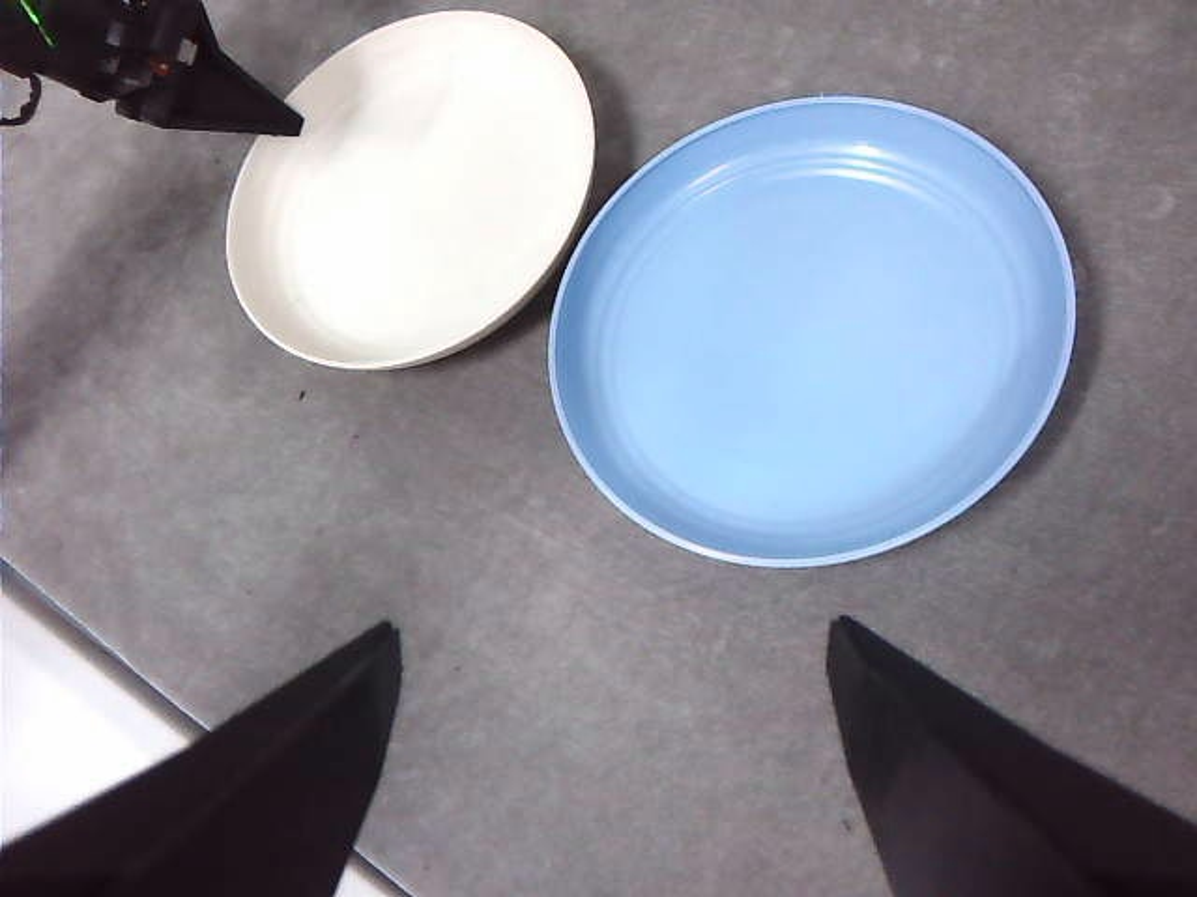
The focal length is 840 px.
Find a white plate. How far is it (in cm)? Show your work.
Location: (403, 187)
Edges: (267, 338), (558, 48)
Size in the image = √((558 − 267)² + (338 − 48)²) = 411 px
Physical size ≈ 19.8 cm
Depth = focal length × physical size ÷ size in the image = 840 × 19.8 ÷ 411 = 40.5 cm
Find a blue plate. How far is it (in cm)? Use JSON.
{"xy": [814, 327], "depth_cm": 34.4}
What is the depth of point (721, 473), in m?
0.338
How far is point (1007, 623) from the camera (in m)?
0.294
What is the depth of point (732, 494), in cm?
33.4
